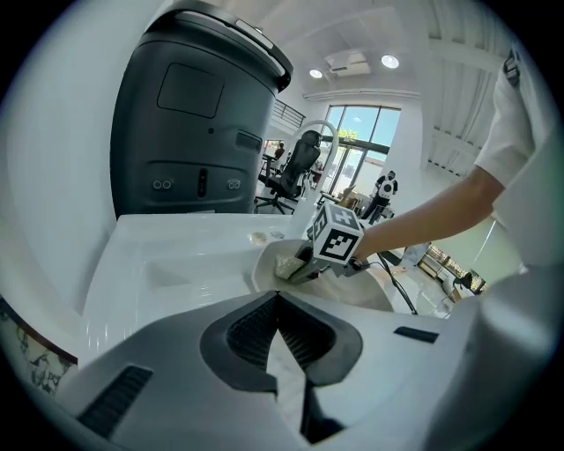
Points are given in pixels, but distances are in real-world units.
Input: Straight-line distance, the spot at pixel (265, 192) to the spot at pixel (228, 182)?
Output: 1650 millimeters.
Input: The spot at pixel (308, 256) is how far from the camera?
Output: 291 millimeters.
Input: Need to know the nearer one: the spot at pixel (263, 343) or the spot at pixel (214, 225).
Output: The spot at pixel (263, 343).
Input: which one closer to camera, the spot at pixel (315, 315) or the spot at pixel (239, 219)?
Output: The spot at pixel (315, 315).
Input: Is the spot at pixel (265, 192) farther from the camera than the spot at pixel (228, 182), or is it the other way around?
Output: The spot at pixel (265, 192).
